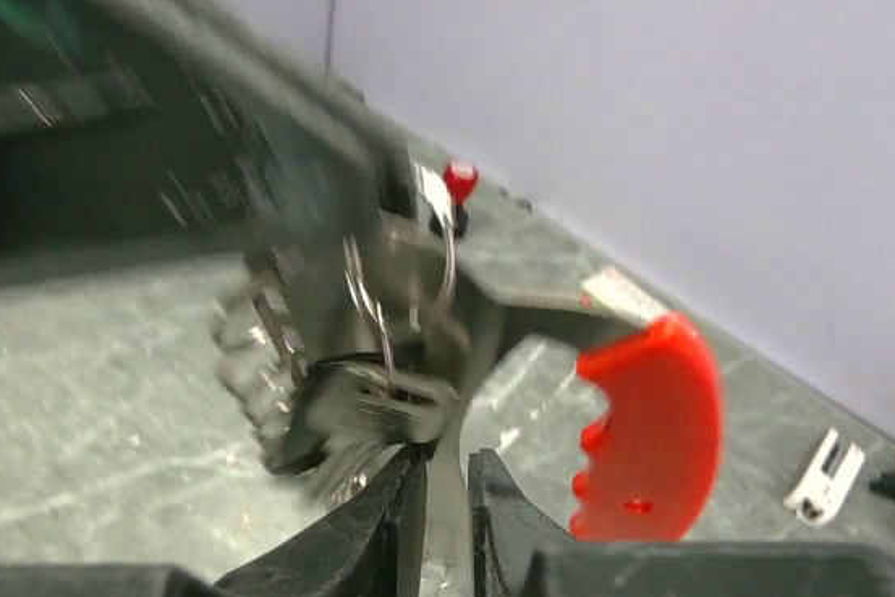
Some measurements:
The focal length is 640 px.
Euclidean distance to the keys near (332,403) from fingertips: 0.05 m
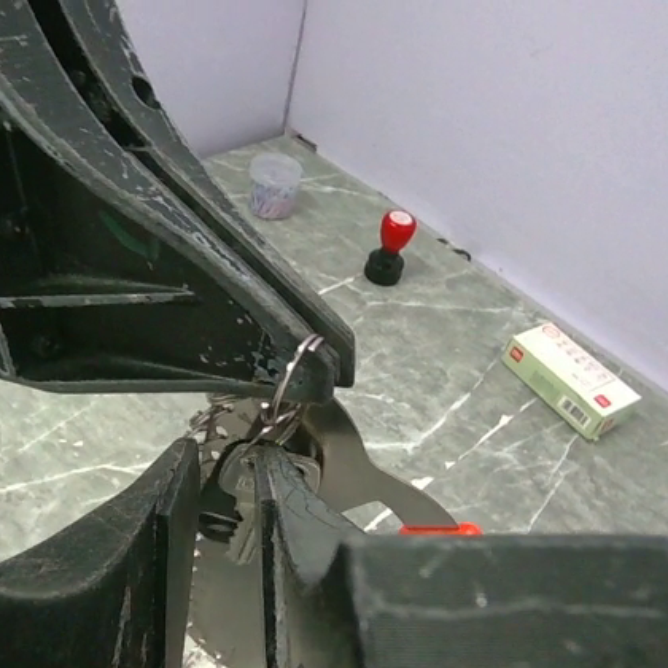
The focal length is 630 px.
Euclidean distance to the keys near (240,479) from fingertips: 0.01 m
